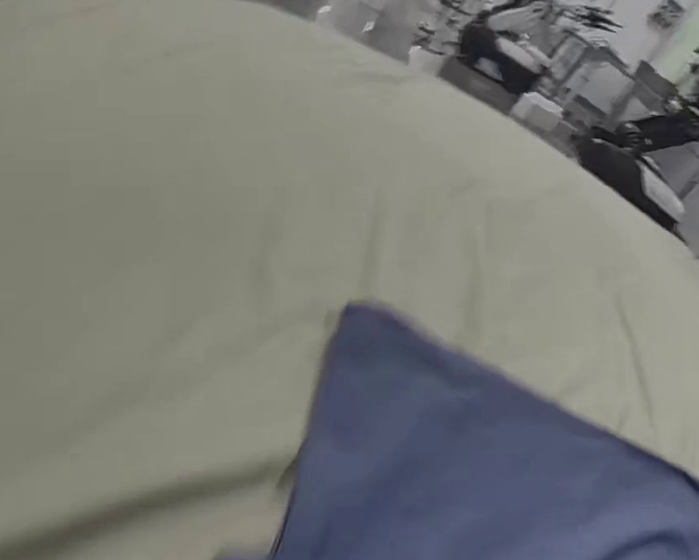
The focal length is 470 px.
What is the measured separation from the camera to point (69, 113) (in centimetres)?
38.0

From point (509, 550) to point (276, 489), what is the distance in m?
0.133

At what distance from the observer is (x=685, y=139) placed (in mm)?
2173

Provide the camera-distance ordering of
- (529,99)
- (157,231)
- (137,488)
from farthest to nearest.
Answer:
(529,99) > (157,231) > (137,488)

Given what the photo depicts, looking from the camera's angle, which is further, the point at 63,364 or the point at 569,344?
the point at 569,344

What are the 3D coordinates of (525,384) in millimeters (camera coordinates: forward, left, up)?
(334, -133, -75)

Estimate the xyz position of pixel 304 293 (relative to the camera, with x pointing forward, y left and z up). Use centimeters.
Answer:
(31.0, 3.0, -0.8)

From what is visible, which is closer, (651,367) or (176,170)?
(176,170)

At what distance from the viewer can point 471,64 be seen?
3.624m

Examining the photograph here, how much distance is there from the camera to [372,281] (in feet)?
1.140

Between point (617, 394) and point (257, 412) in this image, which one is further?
point (617, 394)

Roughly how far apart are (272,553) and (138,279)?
0.175 metres

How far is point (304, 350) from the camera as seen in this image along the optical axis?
0.273 metres

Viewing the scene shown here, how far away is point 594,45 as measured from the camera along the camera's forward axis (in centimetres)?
313.9

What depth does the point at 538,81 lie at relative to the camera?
3.576 meters

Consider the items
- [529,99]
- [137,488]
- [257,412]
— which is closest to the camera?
[137,488]

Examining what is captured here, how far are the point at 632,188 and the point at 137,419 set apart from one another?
265.5 cm

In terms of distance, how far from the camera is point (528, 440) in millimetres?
284

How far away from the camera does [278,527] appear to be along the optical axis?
19.1cm

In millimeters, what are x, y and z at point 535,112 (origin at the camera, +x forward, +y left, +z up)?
(3094, -1247, 1234)

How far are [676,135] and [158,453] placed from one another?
9.427 feet

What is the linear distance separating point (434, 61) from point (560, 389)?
367.8cm

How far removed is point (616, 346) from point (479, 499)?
300 millimetres
